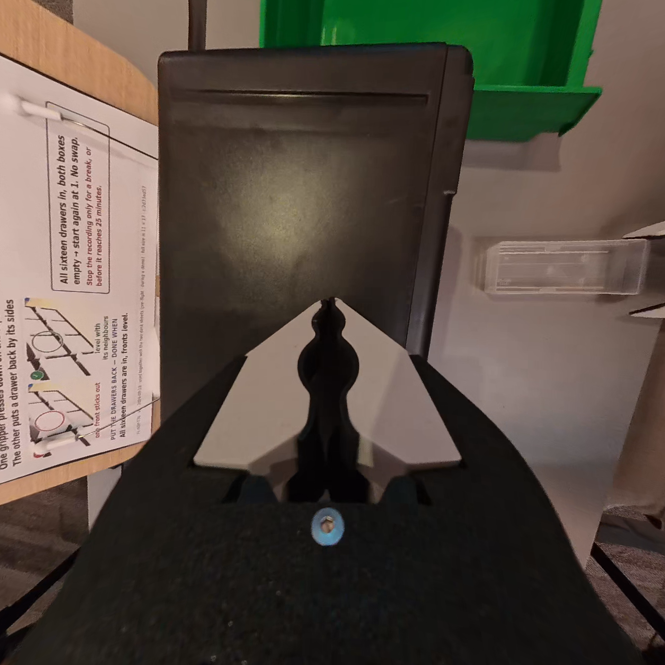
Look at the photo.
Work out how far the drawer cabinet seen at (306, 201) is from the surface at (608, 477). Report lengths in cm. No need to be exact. approx. 49 centimetres
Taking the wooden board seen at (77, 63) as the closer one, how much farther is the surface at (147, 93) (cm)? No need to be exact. approx. 3 centimetres
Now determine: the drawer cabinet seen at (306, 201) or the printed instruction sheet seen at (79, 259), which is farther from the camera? the printed instruction sheet
